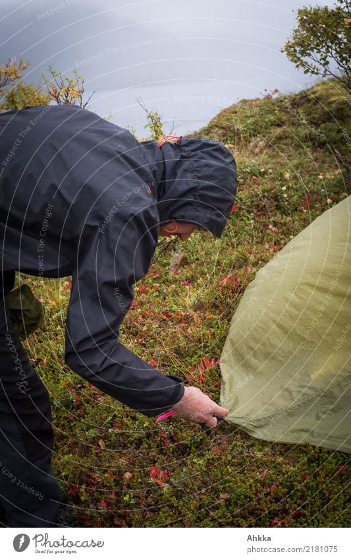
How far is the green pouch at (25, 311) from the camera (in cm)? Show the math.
Edges: (13, 289), (36, 330)
Physical size ≈ 29.7 cm
Apparent size = √((36 - 13)² + (330 - 289)²) = 47 px
Focal length ≈ 490 px
Distance from the camera = focal length × physical size / apparent size = 490 × 29.7 / 47 = 309.6 cm
